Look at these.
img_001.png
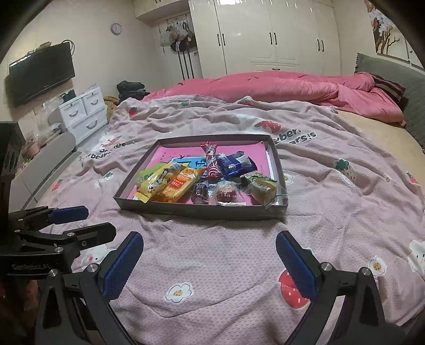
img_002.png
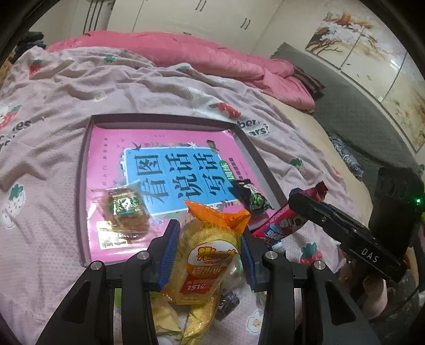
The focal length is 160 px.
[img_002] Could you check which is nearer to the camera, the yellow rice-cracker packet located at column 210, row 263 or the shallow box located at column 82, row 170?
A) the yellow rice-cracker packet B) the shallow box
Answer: A
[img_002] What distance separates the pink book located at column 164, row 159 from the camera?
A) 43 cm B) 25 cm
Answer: B
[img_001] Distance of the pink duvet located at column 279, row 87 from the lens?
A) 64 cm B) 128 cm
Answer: A
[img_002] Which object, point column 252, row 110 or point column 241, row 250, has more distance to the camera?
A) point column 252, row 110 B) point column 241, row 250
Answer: A
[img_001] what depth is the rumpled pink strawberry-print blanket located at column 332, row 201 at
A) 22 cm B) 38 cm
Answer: A
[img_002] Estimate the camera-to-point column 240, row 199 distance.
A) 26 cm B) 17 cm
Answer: A
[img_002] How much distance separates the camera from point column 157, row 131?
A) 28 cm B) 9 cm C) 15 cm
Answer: A
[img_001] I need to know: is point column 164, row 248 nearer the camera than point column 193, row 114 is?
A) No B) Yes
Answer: B
